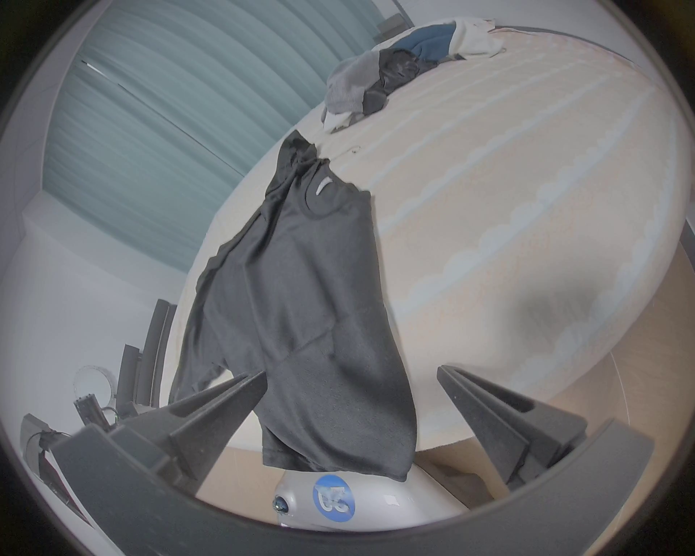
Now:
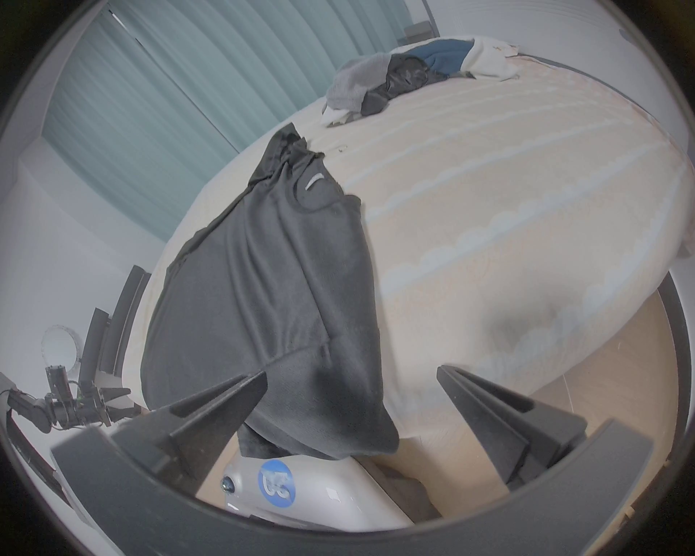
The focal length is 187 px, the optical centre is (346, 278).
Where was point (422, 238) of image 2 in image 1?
[471, 222]
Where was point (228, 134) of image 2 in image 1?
[230, 159]
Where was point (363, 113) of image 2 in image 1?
[365, 112]
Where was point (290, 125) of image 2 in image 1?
[295, 132]
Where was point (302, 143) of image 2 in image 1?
[311, 150]
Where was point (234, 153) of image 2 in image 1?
[239, 176]
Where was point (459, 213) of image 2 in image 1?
[501, 192]
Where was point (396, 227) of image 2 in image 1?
[440, 215]
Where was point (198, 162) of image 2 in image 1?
[205, 191]
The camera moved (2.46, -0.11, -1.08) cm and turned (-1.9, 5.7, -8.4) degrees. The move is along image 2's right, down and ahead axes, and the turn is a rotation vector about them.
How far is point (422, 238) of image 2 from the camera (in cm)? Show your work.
Same point in image 1: (471, 222)
Lens distortion: too large to triangulate
Estimated depth: about 13.1 cm
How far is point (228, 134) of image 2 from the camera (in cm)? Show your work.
Same point in image 1: (230, 159)
Lens distortion: too large to triangulate
Estimated depth: about 111.0 cm
